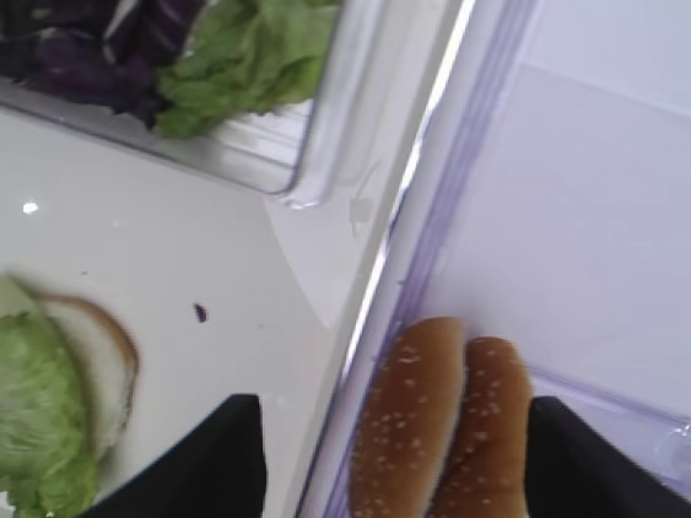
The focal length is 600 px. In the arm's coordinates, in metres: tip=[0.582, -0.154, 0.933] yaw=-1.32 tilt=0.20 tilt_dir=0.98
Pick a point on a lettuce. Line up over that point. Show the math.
Lettuce: at (47, 465)
Spot straight below the gripper: (439, 269)
Gap right in the picture ≈ -0.176 m
Gap up in the picture ≈ -0.090 m
Picture right, in the arm's axes = (cos(yaw), sin(yaw)) = (cos(-1.32), sin(-1.32)) = (0.248, -0.969)
Picture up, in the arm's axes = (-sin(yaw), cos(yaw)) = (0.969, 0.248)
Move = gap right × picture right + gap up × picture up = -0.176 × (0.248, -0.969) + (-0.090) × (0.969, 0.248) = (-0.131, 0.148) m
New position = tip + move = (0.582, -0.154) + (-0.131, 0.148) = (0.451, -0.006) m
Distance to move = √((-0.131)² + 0.148²) = 0.198 m
Lined up before the move (within 0.02 m)? 0.198 ≥ 0.02, so no
